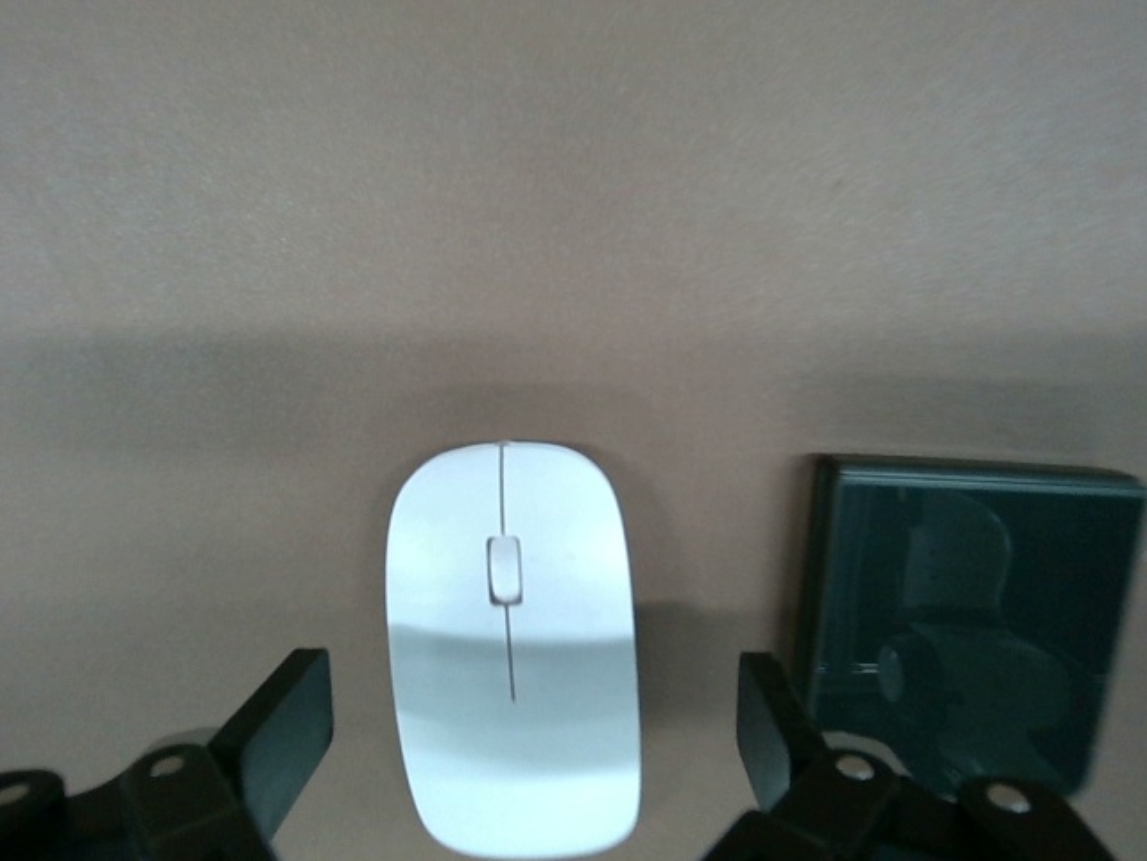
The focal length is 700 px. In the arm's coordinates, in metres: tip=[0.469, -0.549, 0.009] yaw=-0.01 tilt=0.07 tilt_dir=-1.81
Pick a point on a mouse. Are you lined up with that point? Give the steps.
Mouse: pixel (515, 643)
Going straight down, the gripper lands at: (535, 701)
Gap right in the image ≈ -0.003 m
Gap up in the image ≈ 0.018 m
Image right, in the arm's axes = (cos(yaw), sin(yaw)) = (cos(-0.01), sin(-0.01)) = (1.000, -0.010)
Image up, in the arm's axes = (-sin(yaw), cos(yaw)) = (0.010, 1.000)
Move = gap right * image right + gap up * image up = -0.003 * (1.000, -0.010) + 0.018 * (0.010, 1.000) = (-0.003, 0.018) m
Goal = tip + move = (0.469, -0.549) + (-0.003, 0.018) = (0.466, -0.531) m
Length of the move = sqrt((-0.003)^2 + 0.018^2) = 0.018 m
Lined up (within 0.02 m)? 0.018 < 0.02, so yes
